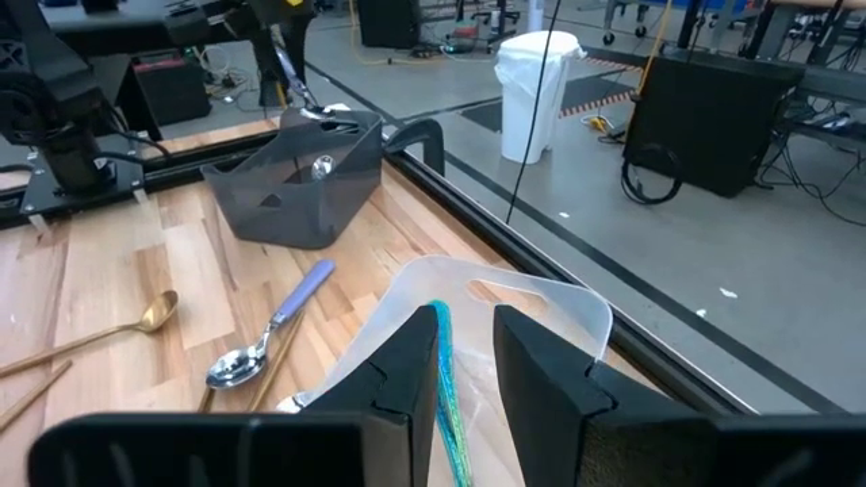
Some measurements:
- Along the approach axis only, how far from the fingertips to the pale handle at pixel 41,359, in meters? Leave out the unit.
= 0.197
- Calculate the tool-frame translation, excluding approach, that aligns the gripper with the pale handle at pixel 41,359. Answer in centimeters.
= 32.3 to the left and 15.1 down
